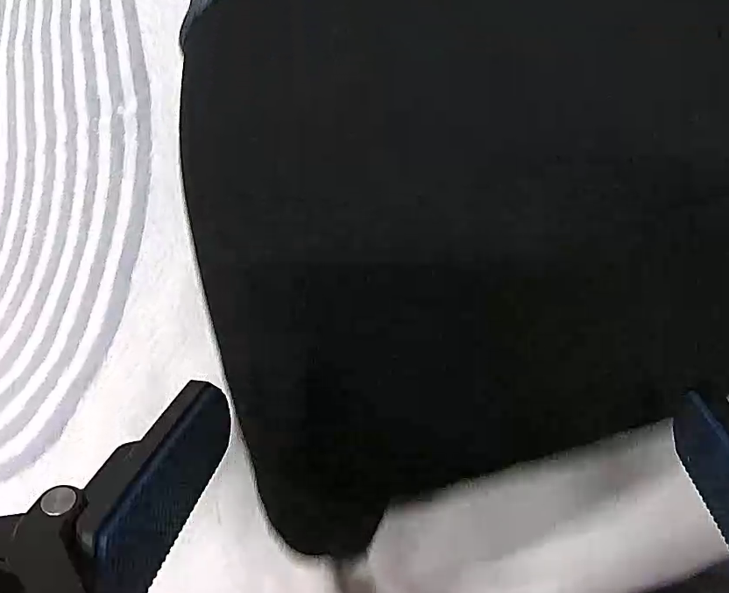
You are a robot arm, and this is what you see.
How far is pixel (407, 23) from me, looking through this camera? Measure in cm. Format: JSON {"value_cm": 13.3}
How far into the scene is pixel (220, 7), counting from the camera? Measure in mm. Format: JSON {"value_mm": 151}
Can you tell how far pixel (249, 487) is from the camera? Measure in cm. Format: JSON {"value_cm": 21.7}
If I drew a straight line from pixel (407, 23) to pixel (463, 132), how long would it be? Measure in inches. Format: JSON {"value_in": 1.4}
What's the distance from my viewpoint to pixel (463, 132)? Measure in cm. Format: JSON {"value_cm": 13.3}
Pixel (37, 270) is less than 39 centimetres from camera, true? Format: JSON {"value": true}
